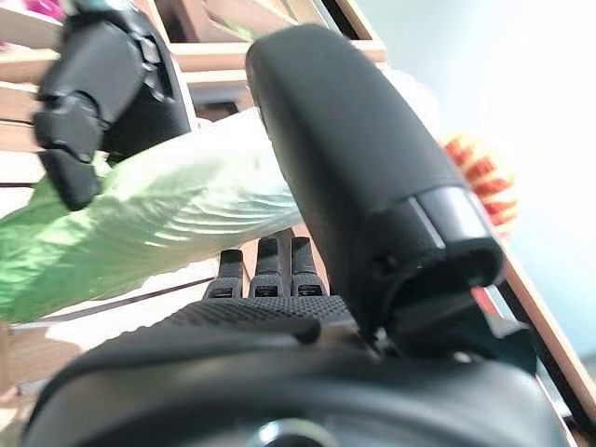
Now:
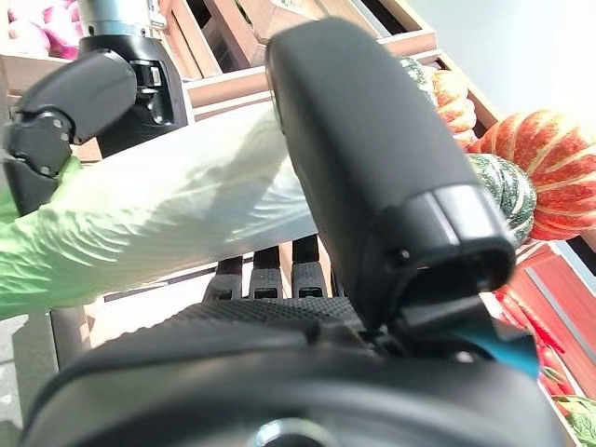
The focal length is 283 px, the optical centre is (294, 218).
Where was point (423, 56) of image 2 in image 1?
hidden
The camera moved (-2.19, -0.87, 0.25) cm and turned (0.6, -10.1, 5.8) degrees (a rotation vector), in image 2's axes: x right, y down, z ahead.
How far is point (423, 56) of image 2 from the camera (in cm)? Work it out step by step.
Match in image 1: hidden, so can't triangulate
Depth ~ 71.8 cm
